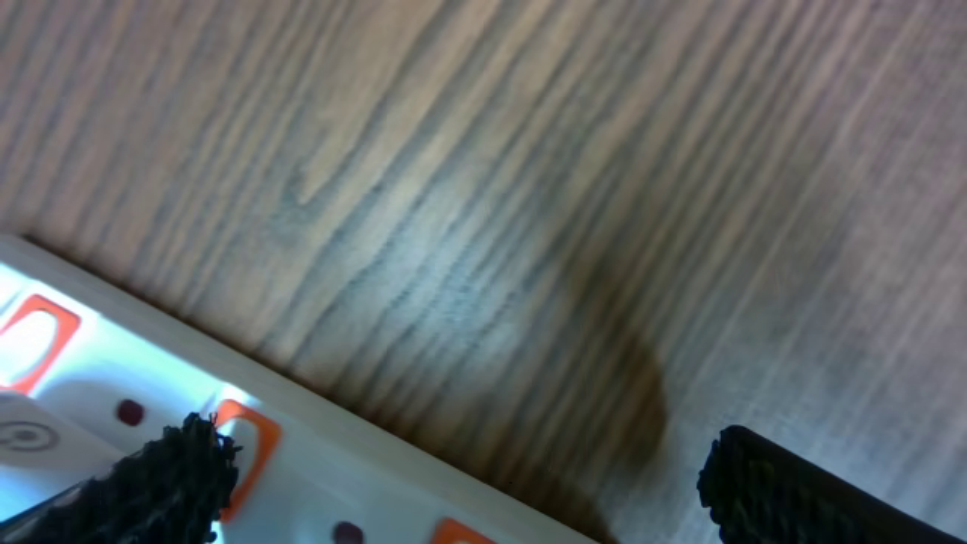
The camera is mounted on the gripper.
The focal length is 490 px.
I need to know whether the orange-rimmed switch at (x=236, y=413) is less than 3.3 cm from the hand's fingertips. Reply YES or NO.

NO.

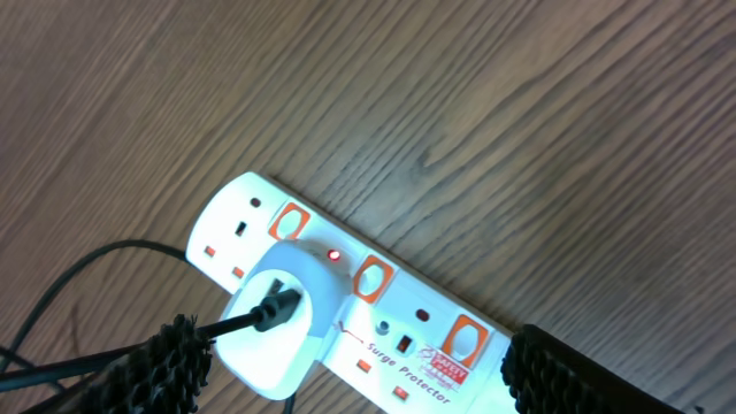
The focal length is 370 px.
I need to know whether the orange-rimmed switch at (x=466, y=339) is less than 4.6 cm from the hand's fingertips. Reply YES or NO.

NO.

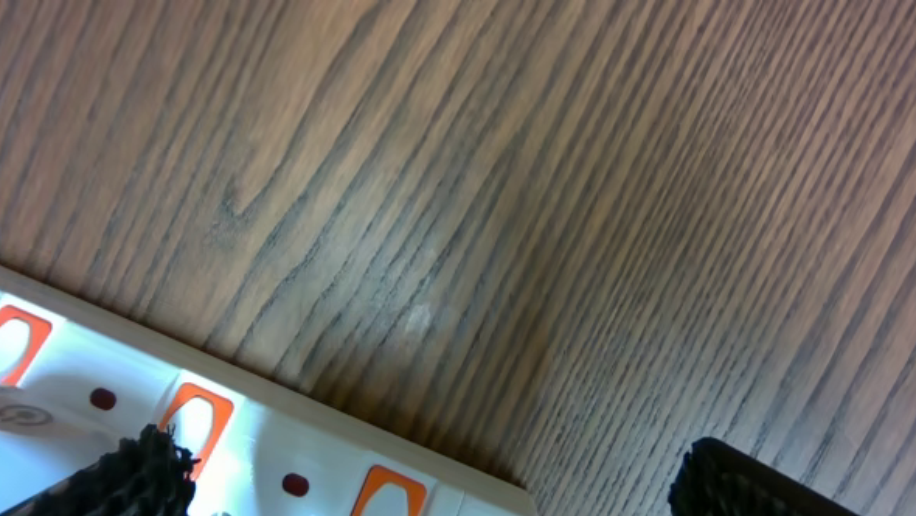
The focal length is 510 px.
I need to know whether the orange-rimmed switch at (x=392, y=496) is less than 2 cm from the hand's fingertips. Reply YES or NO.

NO.

